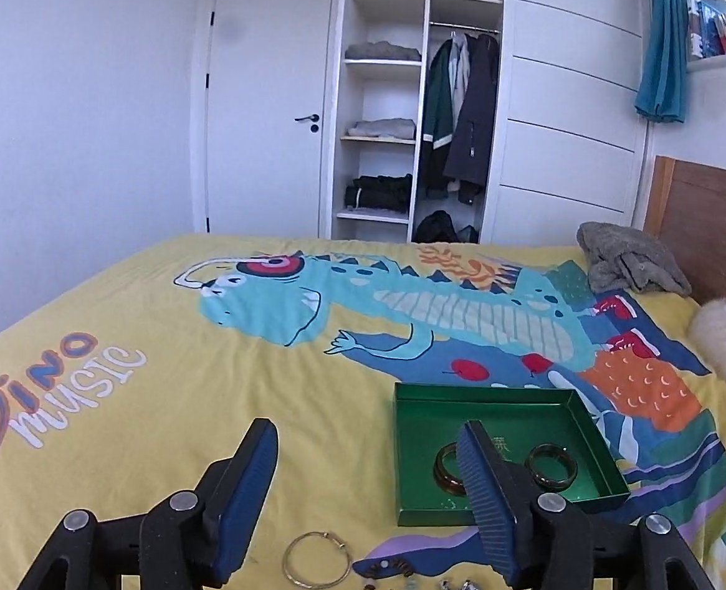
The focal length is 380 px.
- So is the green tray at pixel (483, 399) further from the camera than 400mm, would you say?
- yes
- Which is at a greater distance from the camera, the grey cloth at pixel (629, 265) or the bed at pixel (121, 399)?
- I'd go with the grey cloth.
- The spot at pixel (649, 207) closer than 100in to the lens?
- yes
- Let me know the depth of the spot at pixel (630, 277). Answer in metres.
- I'd estimate 0.828m.
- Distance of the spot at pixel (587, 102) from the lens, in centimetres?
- The camera is 133.1cm from the spot at pixel (587, 102).
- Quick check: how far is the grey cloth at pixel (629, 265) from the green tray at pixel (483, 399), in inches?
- 24.8in or so.
